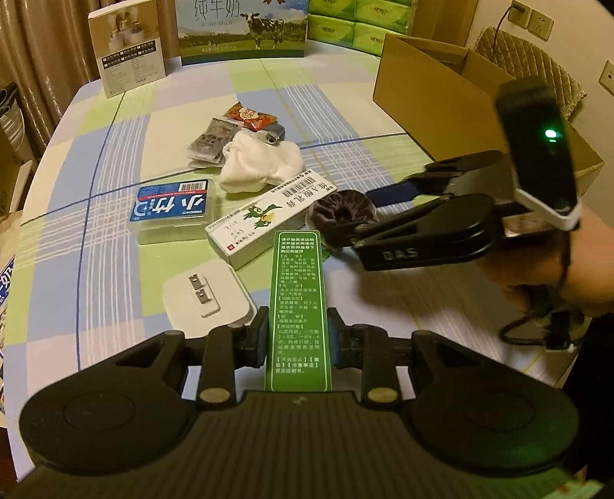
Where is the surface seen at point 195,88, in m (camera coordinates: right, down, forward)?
(-0.189, -0.283, 0.443)

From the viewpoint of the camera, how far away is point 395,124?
415mm

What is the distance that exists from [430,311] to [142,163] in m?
0.38

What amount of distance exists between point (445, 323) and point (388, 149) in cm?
24.9

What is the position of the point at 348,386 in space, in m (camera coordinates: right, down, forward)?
(0.036, 0.107, 0.195)

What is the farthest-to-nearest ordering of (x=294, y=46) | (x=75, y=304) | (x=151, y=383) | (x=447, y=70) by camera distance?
(x=294, y=46) > (x=447, y=70) > (x=75, y=304) > (x=151, y=383)

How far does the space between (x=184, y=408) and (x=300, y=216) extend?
0.23m

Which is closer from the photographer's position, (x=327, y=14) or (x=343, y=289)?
(x=343, y=289)

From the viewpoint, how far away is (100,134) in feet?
1.19

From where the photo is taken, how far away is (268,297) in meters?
0.24

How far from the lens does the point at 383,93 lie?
41.7 centimetres

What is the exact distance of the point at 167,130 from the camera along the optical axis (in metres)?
0.37

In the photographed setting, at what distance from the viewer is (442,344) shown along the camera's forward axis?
3.28 inches

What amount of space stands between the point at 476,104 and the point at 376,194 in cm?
17.4

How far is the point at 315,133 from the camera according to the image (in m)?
0.38

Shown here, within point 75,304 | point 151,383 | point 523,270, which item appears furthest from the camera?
point 75,304

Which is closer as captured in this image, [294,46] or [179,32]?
[179,32]

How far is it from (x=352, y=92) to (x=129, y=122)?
0.39 m

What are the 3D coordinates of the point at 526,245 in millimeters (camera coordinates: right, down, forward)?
(126, 0, 123)

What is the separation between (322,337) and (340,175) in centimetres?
23.7

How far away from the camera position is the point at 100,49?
1.115 ft

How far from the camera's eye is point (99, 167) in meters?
0.32

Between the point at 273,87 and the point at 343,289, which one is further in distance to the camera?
the point at 273,87
